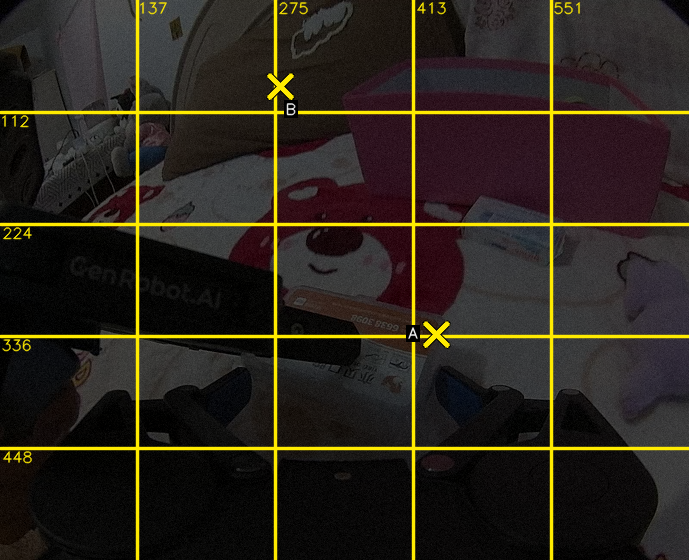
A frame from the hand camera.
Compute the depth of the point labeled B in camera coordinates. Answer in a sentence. The distance from the camera to the point labeled B is 46.2 centimeters.
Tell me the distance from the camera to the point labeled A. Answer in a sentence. The point labeled A sits 12.3 centimeters from the camera.
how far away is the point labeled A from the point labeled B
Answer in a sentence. The segment joining the point labeled B and the point labeled A has a length of 53.1 centimeters.
